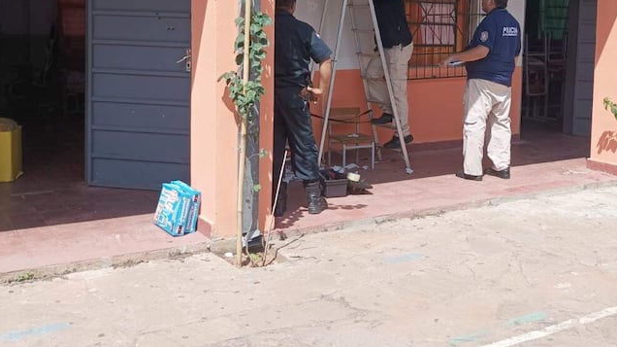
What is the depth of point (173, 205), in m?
5.40
